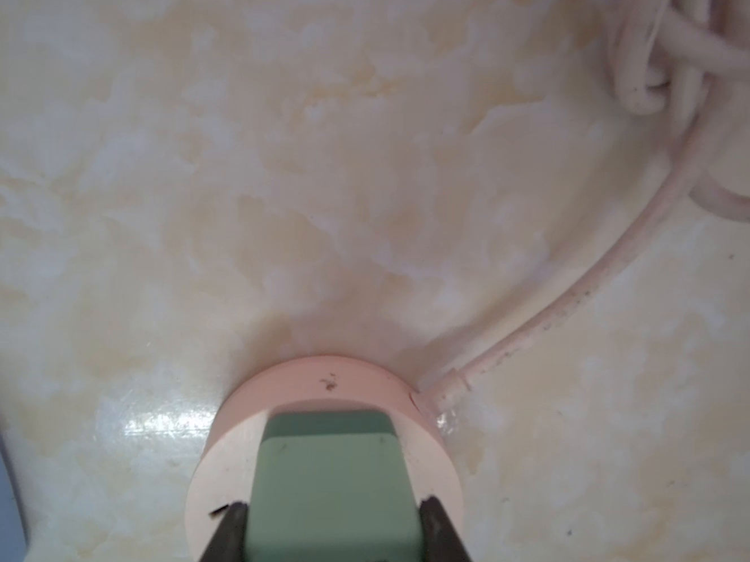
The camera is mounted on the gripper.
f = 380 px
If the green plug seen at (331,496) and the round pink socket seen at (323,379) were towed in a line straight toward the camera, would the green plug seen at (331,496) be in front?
yes
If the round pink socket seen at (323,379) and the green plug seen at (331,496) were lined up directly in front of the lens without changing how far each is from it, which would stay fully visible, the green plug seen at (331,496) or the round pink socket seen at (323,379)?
the green plug
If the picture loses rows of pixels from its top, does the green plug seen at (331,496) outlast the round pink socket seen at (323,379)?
yes
